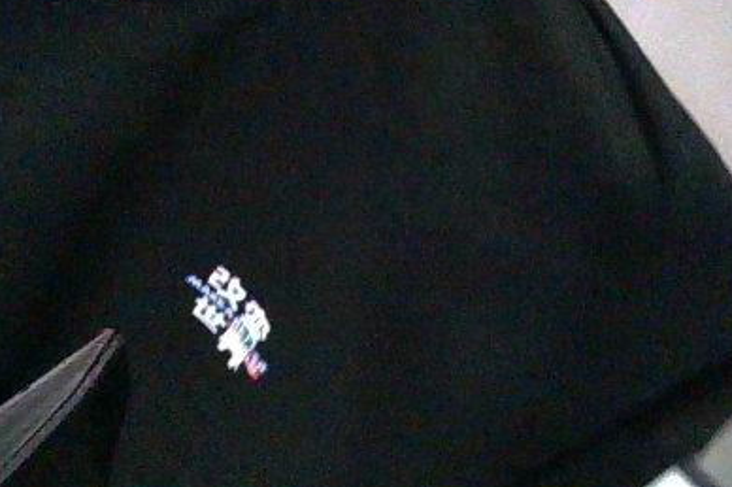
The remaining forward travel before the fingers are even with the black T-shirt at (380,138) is 11.7 centimeters.
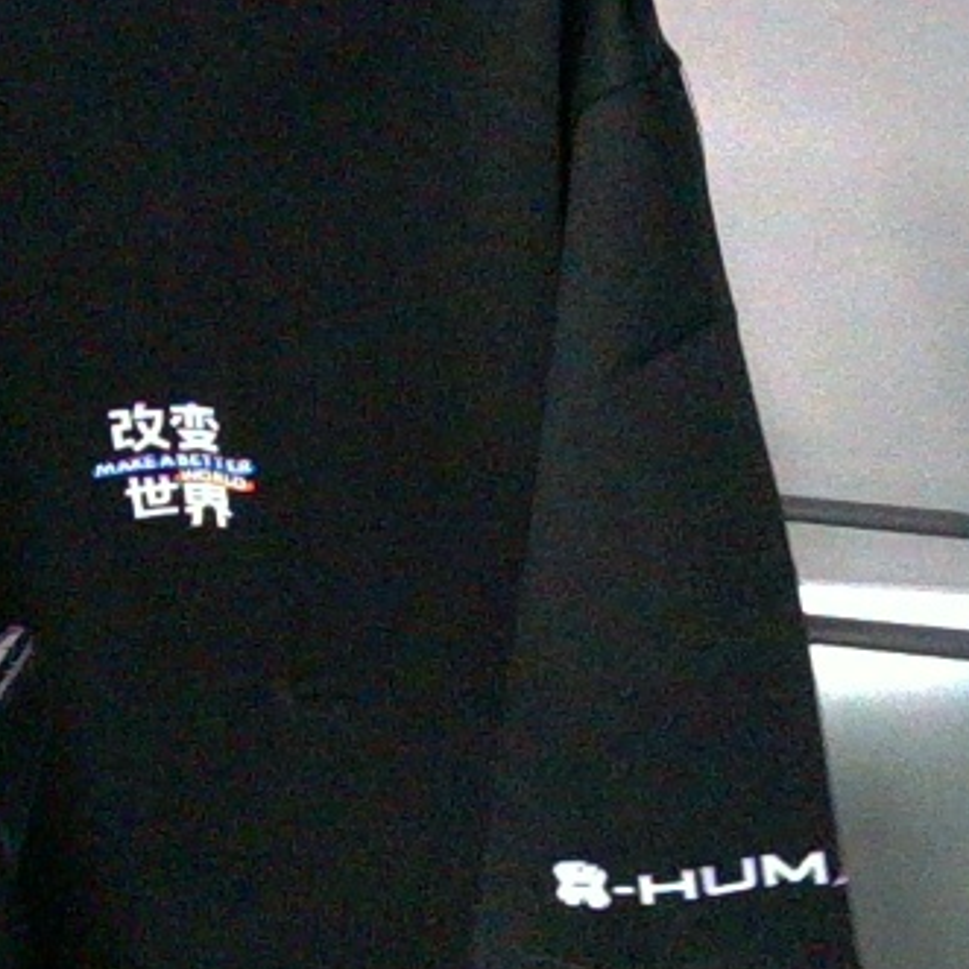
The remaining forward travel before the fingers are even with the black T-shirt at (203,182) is 19.7 centimeters.
